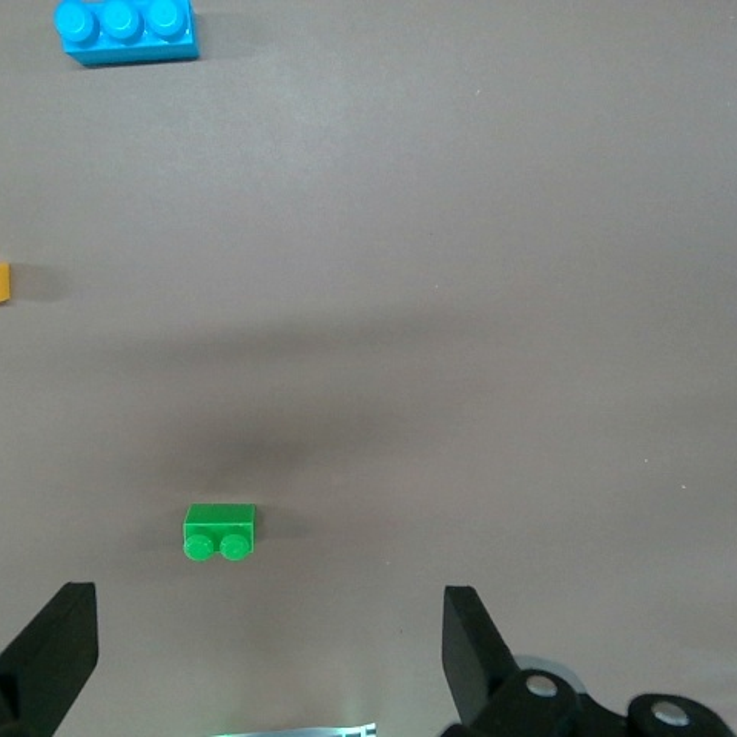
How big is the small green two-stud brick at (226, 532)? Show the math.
Real span: about 6.4 cm
Edges: (183, 532), (254, 532)
Span in pixels = 254 - 183 = 71 px
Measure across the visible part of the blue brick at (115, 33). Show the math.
Real span: about 9.5 cm
Edges: (59, 33), (195, 33)
Span in pixels = 195 - 59 = 136 px
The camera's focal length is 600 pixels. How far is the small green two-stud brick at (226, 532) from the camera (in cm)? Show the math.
Depth = focal length * real span / span in pixels = 600 * 6.4 / 71 = 54.1 cm
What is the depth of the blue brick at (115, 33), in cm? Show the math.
Depth = focal length * real span / span in pixels = 600 * 9.5 / 136 = 41.9 cm
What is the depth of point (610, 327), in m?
0.547
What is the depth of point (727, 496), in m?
0.601
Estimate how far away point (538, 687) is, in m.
0.104
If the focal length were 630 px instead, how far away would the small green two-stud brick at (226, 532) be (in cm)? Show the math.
Depth = focal length * real span / span in pixels = 630 * 6.4 / 71 = 56.8 cm
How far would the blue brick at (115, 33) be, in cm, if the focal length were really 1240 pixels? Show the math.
Depth = focal length * real span / span in pixels = 1240 * 9.5 / 136 = 86.6 cm
